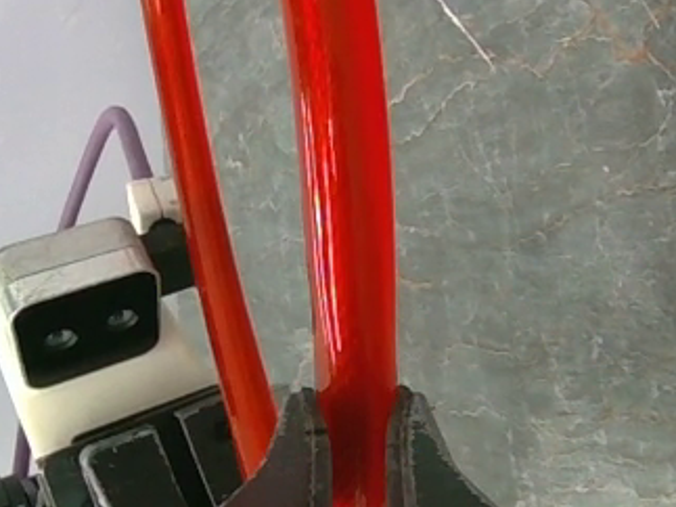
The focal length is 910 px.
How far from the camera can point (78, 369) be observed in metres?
0.267

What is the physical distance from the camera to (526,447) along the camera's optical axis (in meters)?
0.417

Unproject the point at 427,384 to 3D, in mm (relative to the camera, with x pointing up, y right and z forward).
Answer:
(-70, 48, 477)

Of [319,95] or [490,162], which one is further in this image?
[490,162]

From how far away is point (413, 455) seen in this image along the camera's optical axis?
0.109 metres

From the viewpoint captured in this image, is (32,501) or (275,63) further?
(275,63)

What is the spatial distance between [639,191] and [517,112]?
72mm

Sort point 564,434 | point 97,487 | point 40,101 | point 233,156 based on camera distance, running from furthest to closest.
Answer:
point 40,101 → point 233,156 → point 564,434 → point 97,487

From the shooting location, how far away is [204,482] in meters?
0.257

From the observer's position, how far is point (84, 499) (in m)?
0.256

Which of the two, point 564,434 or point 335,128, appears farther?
point 564,434

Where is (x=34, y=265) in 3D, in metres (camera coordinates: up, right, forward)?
(-0.003, -0.083, 0.252)

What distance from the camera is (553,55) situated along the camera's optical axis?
370mm

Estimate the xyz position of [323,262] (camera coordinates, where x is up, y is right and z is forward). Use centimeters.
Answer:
(-0.1, -0.2, 12.5)

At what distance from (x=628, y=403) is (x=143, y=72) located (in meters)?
0.562

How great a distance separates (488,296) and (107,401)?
209 millimetres

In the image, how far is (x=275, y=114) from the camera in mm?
574

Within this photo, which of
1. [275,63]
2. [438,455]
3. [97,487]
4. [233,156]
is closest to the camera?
[438,455]

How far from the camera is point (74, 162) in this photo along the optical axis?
77.5 centimetres

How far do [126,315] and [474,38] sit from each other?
0.218m

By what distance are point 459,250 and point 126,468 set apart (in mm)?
230

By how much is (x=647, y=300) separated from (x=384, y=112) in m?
0.252

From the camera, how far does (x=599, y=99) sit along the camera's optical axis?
35.1cm
